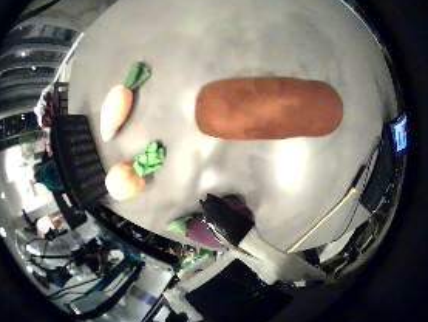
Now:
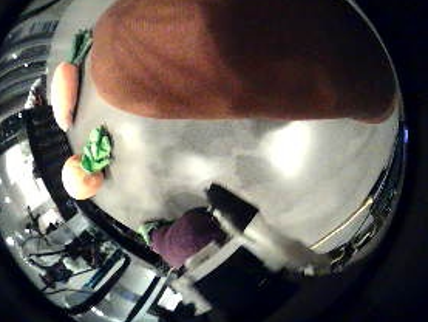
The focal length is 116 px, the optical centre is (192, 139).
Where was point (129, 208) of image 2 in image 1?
[162, 208]
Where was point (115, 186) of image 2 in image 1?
[155, 189]
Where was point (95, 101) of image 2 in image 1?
[151, 122]
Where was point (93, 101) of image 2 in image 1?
[149, 121]
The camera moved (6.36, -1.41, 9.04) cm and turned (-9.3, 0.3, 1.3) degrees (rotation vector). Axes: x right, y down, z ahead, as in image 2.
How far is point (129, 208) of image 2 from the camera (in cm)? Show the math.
Same point in image 1: (162, 208)
Lens distortion: too large to triangulate
Depth by eye ≈ 21.4 cm
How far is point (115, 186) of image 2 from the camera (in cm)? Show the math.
Same point in image 1: (155, 189)
Lens distortion: too large to triangulate
Depth by eye ≈ 20.1 cm
